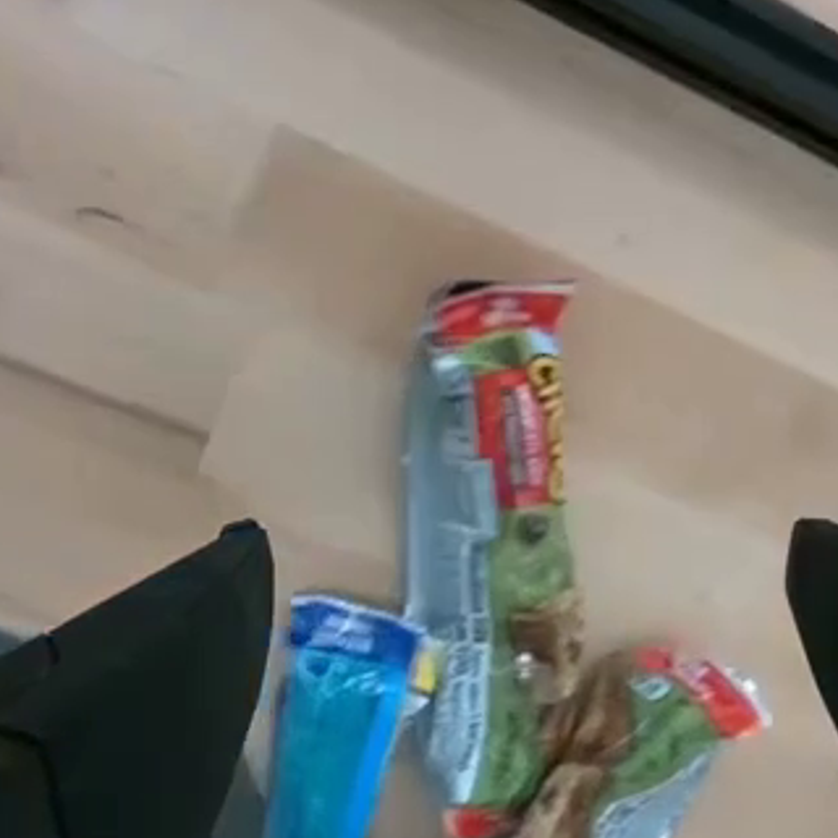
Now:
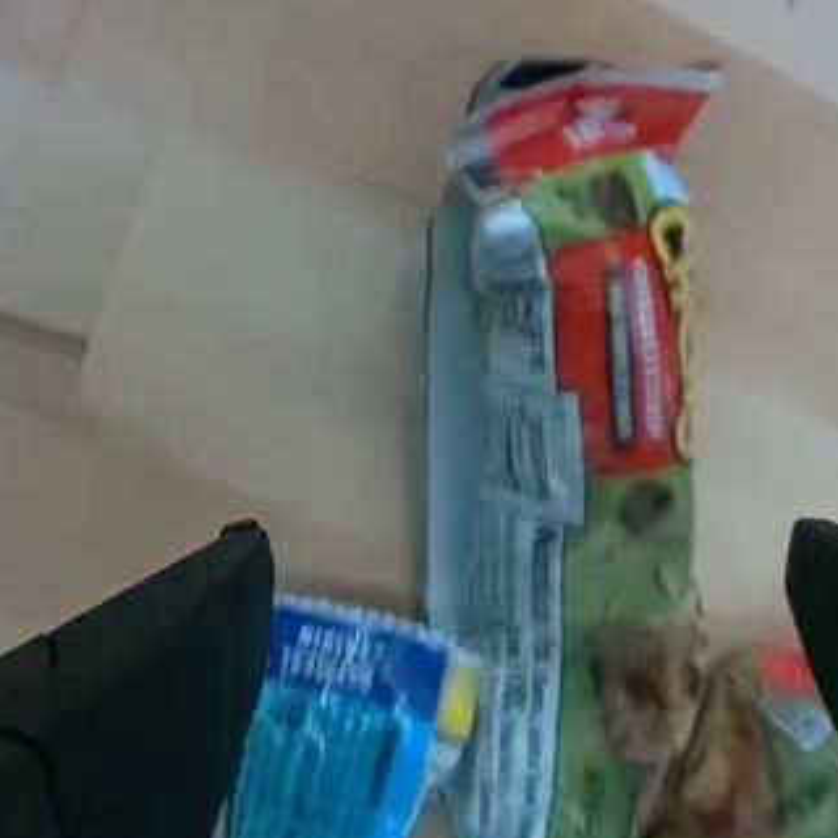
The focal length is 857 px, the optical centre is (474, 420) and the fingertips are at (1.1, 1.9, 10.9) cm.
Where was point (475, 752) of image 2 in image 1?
[436, 702]
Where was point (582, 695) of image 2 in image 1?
[503, 661]
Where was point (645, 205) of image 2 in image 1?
[527, 355]
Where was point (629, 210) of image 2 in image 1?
[515, 357]
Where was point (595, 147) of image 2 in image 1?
[499, 325]
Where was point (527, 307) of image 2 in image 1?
[461, 410]
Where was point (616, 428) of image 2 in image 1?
[512, 479]
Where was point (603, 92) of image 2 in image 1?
[505, 296]
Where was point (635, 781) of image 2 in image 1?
[538, 720]
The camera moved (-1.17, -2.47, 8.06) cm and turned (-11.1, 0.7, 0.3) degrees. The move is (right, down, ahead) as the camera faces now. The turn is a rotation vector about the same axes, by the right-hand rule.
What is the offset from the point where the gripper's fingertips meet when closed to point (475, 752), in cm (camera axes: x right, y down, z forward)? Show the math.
Match in image 1: (436, 702)
Lens distortion: small
Corrected for the turn = (436, 702) rotated by (11.1, -0.7, -0.3) degrees = (428, 527)
Parallax in y = 527 - 752 = -225 px
Pixels from centre = 527 - 420 = 107 px
Depth = (focal length * move down - pixels from centre * move ahead) / parallax = (857 * (-2.47) - 107 * 8.06) / (-225) = (-2116.79 - 862.42) / (-225) = -2979.21 / (-225) = 13.2 cm
Right of the camera = (x - centre x) * depth / focal length = (475 - 474) * 13.2 / 857 = 0.0 cm
Down from the camera = (y - centre y) * depth / focal length = (752 - 420) * 13.2 / 857 = 5.1 cm
From the fingertips = (right, down, depth) - fingertips = (0.0, 5.1, 13.2) - (1.1, 1.9, 10.9) = (-1.1, 3.2, 2.3) cm
Between the fingers? no
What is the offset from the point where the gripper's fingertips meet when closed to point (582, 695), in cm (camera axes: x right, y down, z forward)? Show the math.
Match in image 1: (503, 661)
Lens distortion: small
Corrected for the turn = (503, 661) rotated by (11.1, -0.7, -0.3) degrees = (492, 489)
Parallax in y = 489 - 695 = -206 px
Pixels from centre = 489 - 420 = 69 px
Depth = (focal length * move down - pixels from centre * move ahead) / parallax = (857 * (-2.47) - 69 * 8.06) / (-206) = (-2116.79 - 556.14) / (-206) = -2672.93 / (-206) = 13.0 cm
Right of the camera = (x - centre x) * depth / focal length = (582 - 474) * 13.0 / 857 = 1.6 cm
Down from the camera = (y - centre y) * depth / focal length = (695 - 420) * 13.0 / 857 = 4.2 cm
From the fingertips = (right, down, depth) - fingertips = (1.6, 4.2, 13.0) - (1.1, 1.9, 10.9) = (0.5, 2.3, 2.1) cm
Between the fingers? no
